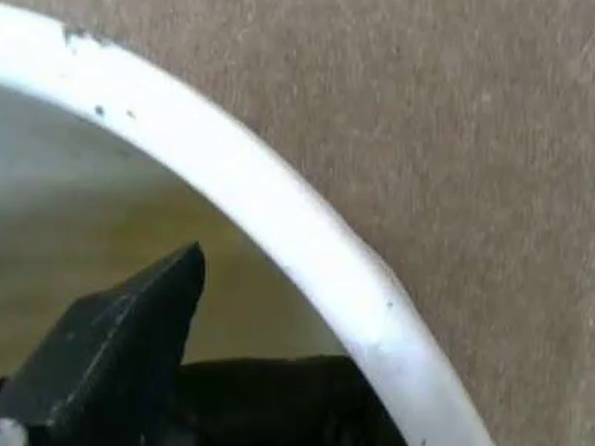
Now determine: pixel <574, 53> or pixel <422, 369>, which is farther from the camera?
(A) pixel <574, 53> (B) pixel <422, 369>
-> (A) pixel <574, 53>
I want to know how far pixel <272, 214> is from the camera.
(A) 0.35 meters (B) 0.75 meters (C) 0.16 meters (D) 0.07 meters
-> (D) 0.07 meters
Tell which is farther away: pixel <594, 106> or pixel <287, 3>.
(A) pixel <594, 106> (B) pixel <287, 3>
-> (B) pixel <287, 3>
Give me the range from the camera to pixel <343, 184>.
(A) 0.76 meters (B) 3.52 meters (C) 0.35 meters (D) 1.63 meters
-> (C) 0.35 meters
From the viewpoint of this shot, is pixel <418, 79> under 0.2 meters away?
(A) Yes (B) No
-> (B) No
